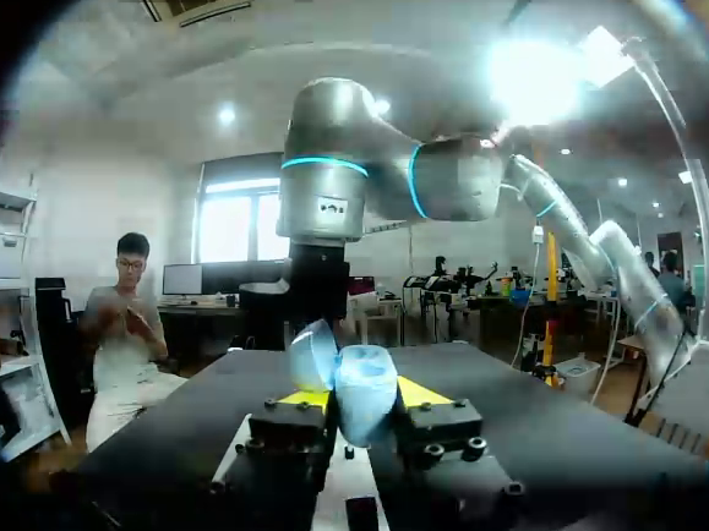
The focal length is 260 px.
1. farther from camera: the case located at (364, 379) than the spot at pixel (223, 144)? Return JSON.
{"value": false}
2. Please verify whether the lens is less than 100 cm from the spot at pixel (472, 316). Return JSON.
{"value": false}
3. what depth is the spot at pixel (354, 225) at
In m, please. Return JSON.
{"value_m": 0.256}
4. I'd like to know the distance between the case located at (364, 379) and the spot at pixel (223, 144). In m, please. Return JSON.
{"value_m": 3.125}
